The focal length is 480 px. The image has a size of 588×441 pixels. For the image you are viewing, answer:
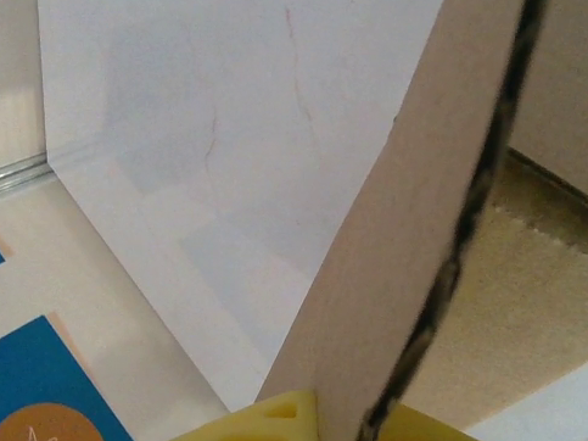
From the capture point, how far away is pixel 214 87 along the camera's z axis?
393 mm

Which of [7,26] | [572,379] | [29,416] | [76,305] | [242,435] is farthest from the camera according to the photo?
[76,305]

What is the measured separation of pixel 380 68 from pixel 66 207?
74.5 centimetres

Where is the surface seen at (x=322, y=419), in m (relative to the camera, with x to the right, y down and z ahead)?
(0.004, 0.031, 0.074)

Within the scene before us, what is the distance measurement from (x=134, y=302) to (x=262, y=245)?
1.514ft

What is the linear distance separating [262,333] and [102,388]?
0.364 m

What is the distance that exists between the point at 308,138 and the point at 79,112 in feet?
1.335

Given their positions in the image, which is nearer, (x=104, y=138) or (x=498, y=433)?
(x=498, y=433)

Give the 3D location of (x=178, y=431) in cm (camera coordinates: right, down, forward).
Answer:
(-18.4, 33.8, 75.9)

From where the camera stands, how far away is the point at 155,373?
0.788m

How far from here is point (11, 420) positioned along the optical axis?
0.687 metres

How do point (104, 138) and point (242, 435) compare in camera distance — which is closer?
point (242, 435)

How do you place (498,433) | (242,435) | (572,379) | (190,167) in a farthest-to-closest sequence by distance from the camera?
1. (190,167)
2. (498,433)
3. (572,379)
4. (242,435)

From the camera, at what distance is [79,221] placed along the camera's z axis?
0.859 m

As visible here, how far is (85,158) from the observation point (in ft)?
2.264

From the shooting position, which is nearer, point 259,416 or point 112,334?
point 259,416

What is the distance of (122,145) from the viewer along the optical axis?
0.574 m

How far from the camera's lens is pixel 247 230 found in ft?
1.501

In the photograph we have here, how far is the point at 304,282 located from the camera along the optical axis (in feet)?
1.398

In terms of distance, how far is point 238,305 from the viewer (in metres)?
0.548

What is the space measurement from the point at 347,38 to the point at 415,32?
4.6cm

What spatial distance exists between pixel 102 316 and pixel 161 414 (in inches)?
7.41

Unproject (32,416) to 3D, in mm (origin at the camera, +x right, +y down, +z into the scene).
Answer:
(-380, 284, 699)
